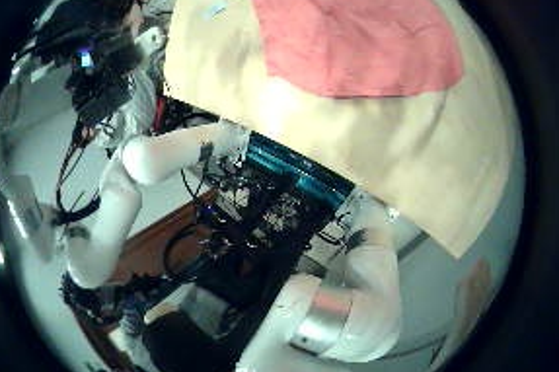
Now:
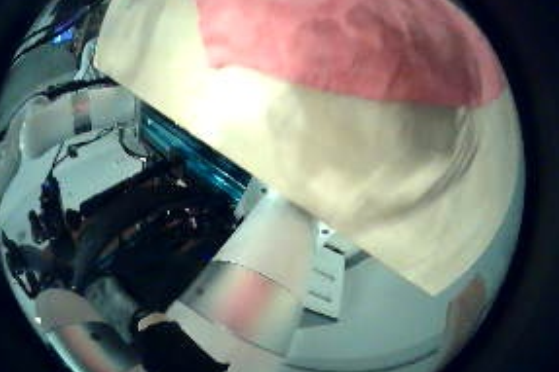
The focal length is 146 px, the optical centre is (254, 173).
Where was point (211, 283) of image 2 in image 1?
[366, 237]
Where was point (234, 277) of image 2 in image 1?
[374, 233]
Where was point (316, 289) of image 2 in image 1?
hidden
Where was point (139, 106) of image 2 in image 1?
[248, 138]
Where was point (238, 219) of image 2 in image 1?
[338, 216]
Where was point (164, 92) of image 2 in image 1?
[301, 139]
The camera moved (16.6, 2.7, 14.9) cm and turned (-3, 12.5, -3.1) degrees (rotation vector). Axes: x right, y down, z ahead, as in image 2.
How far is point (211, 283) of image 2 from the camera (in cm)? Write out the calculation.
Same point in image 1: (366, 237)
Lens distortion: too large to triangulate
Depth ≈ 8.8 cm
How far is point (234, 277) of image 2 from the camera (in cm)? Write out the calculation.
Same point in image 1: (374, 233)
Lens distortion: too large to triangulate
Depth ≈ 9.0 cm
